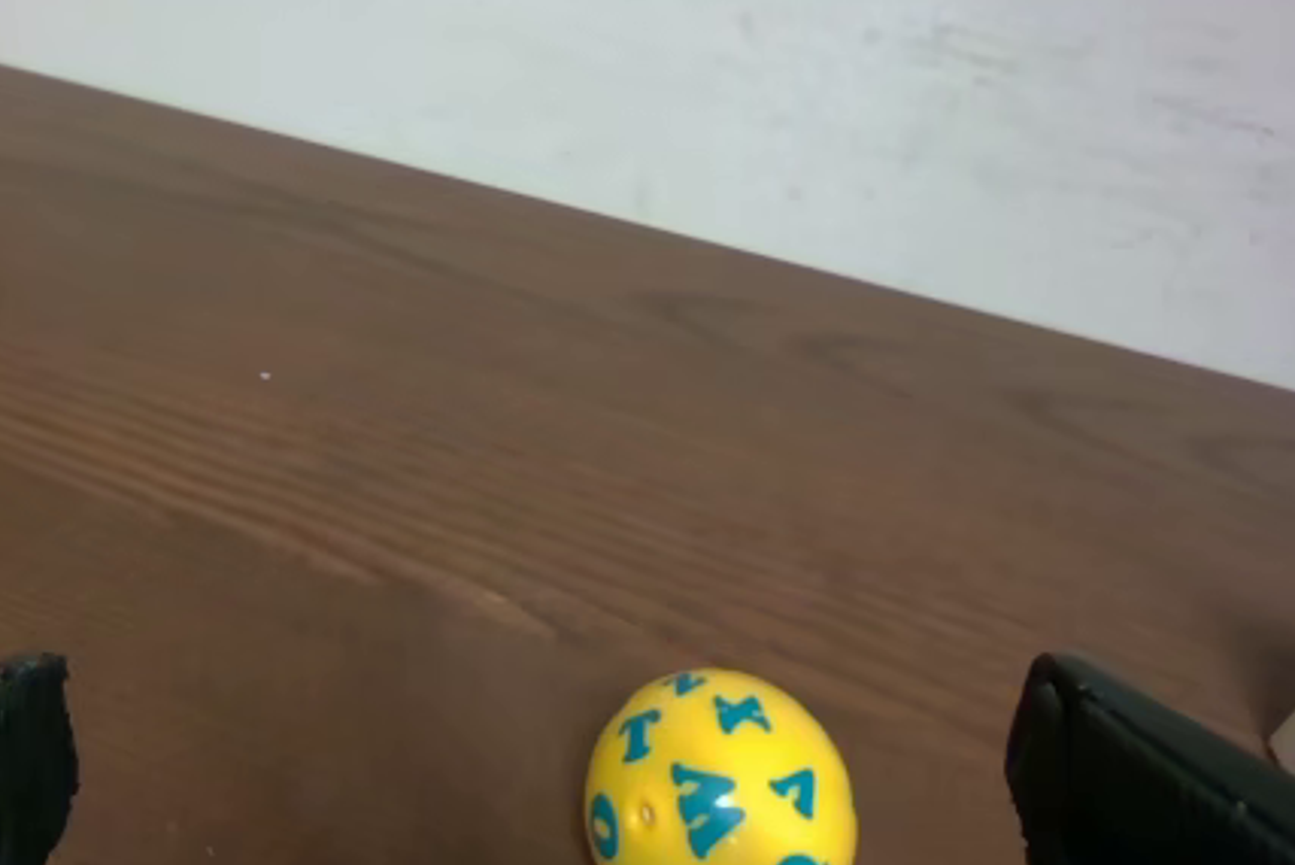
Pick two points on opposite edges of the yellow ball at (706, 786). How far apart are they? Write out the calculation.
True size: about 6.0 cm
Edges: (586, 786), (847, 786)
Size in pixels = 847 - 586 = 261 px
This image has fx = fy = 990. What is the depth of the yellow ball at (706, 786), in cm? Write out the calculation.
Depth = focal length * true size / size in pixels = 990 * 6.0 / 261 = 22.8 cm
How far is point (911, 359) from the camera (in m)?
0.53
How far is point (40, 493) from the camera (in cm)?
33.7
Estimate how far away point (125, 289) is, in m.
0.46
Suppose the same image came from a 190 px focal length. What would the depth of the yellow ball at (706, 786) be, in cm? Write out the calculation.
Depth = focal length * true size / size in pixels = 190 * 6.0 / 261 = 4.4 cm
